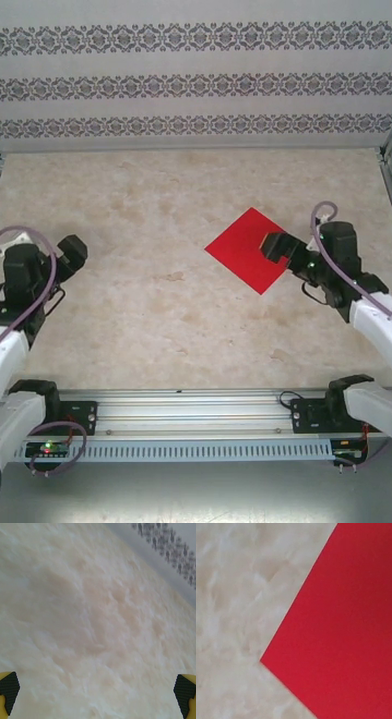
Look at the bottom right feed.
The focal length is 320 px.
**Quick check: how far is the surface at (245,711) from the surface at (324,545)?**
17.9 cm

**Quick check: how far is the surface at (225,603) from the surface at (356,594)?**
17.8 cm

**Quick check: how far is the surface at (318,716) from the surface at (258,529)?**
22.8 cm

